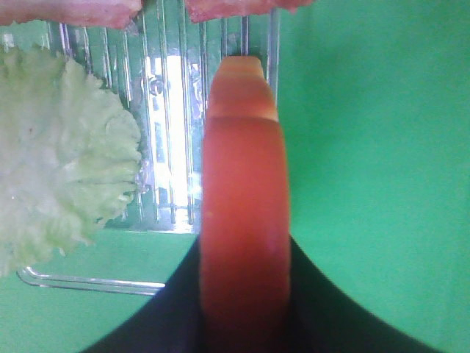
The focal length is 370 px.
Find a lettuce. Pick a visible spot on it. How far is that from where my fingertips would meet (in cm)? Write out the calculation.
Where the fingertips would meet: pixel (235, 259), depth ≈ 12.0 cm
Lettuce: pixel (59, 147), depth ≈ 20.0 cm
Ahead = object depth - fingertip depth = 20.0 - 12.0 = 8.0 cm
Right of the fingertips ≈ -9.5 cm
Down from the fingertips ≈ -4.0 cm
Straight-line distance = sqrt(ahead^2 + right^2 + down^2) = sqrt(8.0^2 + (-9.5)^2 + (-4.0)^2) = 13.0 cm
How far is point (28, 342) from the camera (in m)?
0.29
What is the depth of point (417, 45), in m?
0.19
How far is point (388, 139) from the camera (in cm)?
20.4
